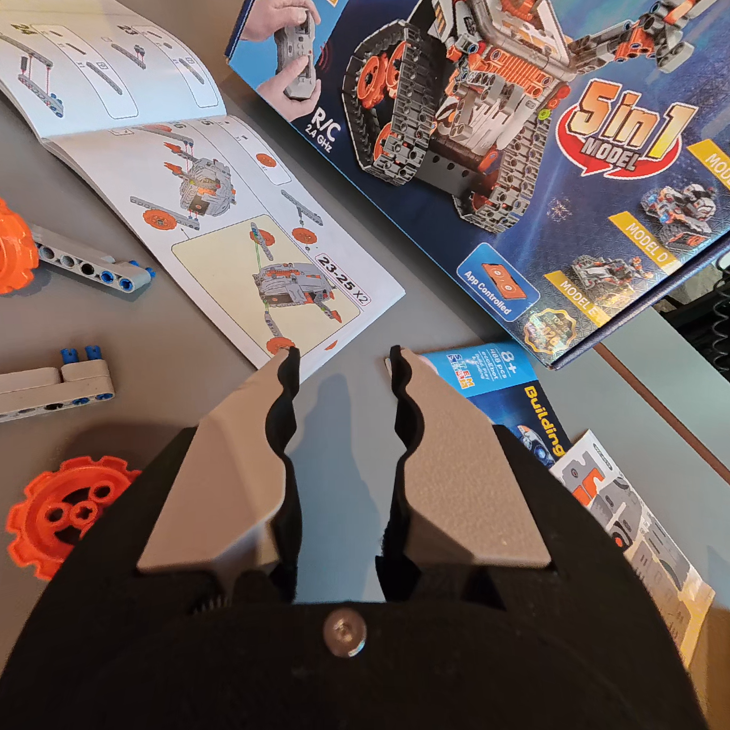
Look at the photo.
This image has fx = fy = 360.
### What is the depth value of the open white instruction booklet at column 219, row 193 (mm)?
220

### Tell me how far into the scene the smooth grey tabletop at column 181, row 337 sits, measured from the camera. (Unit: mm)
173

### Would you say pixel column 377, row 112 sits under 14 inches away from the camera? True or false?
true

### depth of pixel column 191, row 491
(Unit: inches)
2.9

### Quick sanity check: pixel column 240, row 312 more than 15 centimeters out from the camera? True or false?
true

